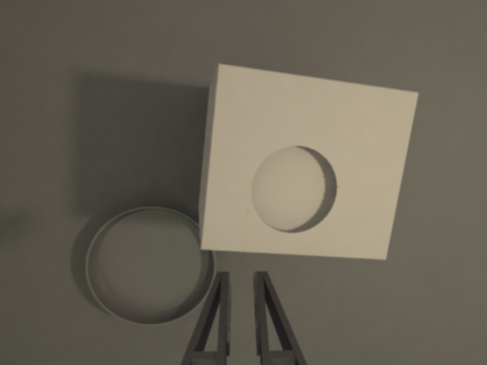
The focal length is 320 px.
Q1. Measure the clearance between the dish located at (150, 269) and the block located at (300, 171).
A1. 0.3 inches

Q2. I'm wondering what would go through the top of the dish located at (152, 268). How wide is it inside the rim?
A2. 3.1 inches

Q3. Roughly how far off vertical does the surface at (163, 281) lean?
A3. 90°

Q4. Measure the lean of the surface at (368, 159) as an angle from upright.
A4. 90°

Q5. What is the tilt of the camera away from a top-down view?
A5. 13°

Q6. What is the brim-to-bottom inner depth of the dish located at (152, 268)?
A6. 0.4 inches

